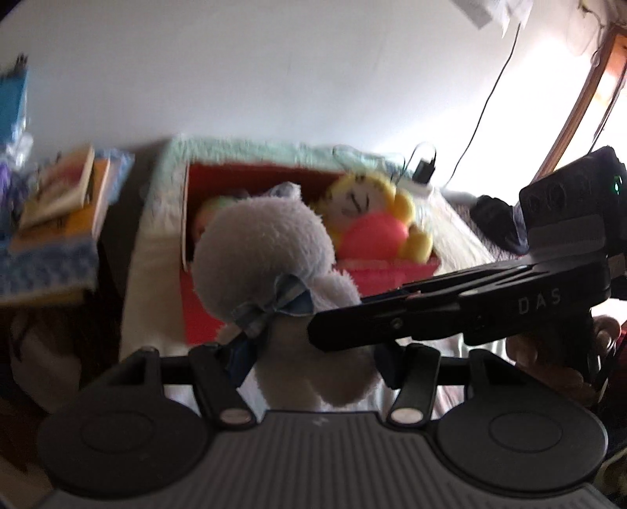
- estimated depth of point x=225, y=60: 0.531 metres
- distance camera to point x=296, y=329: 0.124 metres
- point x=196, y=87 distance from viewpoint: 0.555 metres
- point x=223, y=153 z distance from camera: 0.622 metres
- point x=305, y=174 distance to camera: 0.402 metres
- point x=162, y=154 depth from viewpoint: 0.559 metres
